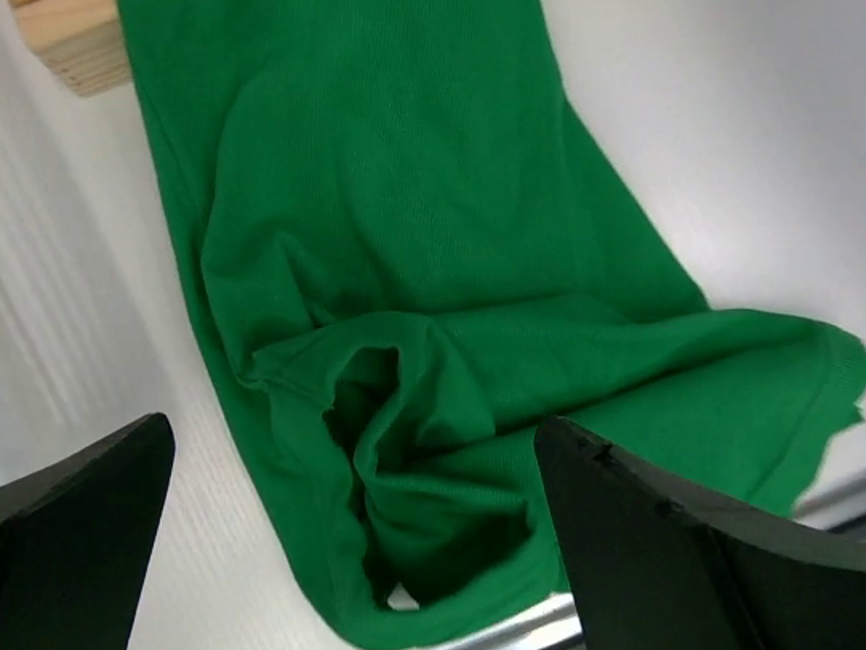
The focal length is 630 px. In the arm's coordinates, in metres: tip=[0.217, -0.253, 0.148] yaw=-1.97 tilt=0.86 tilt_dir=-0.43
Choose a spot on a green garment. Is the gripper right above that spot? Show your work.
Green garment: at (423, 269)
Spot straight below the gripper: (352, 399)
Gap right in the image ≈ 0.030 m
Gap up in the image ≈ 0.057 m
Image right, in the arm's axes = (cos(yaw), sin(yaw)) = (cos(-1.97), sin(-1.97)) = (-0.389, -0.921)
Image up, in the arm's axes = (-sin(yaw), cos(yaw)) = (0.921, -0.389)
Move = gap right × image right + gap up × image up = 0.030 × (-0.389, -0.921) + 0.057 × (0.921, -0.389) = (0.041, -0.050) m
New position = tip + move = (0.217, -0.253) + (0.041, -0.050) = (0.258, -0.303) m
Distance to move = √(0.041² + (-0.050)²) = 0.065 m
Lined up (within 0.02 m)? 0.065 ≥ 0.02, so no
